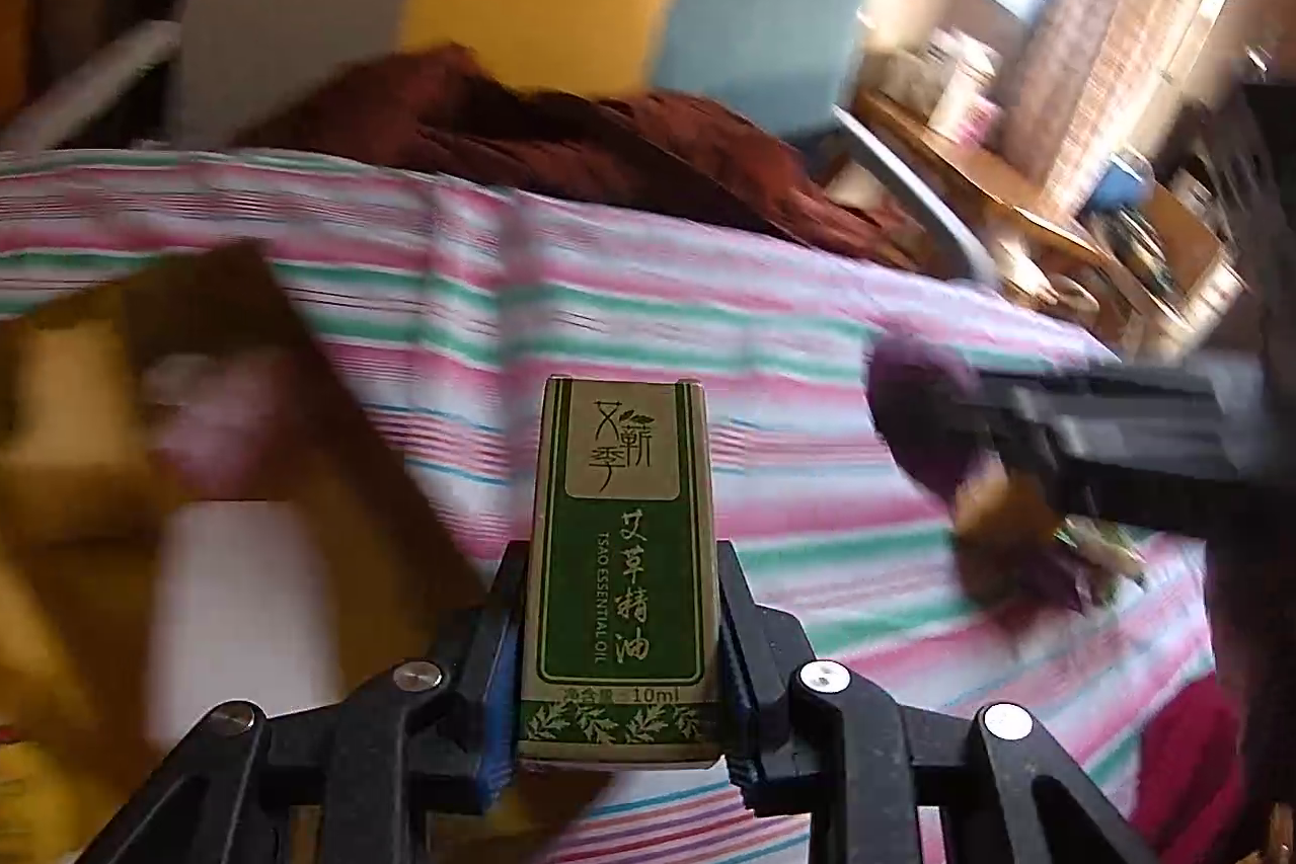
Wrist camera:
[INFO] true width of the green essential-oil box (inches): 1.2
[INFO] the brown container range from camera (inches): 9.5
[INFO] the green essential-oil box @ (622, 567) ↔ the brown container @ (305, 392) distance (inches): 7.7
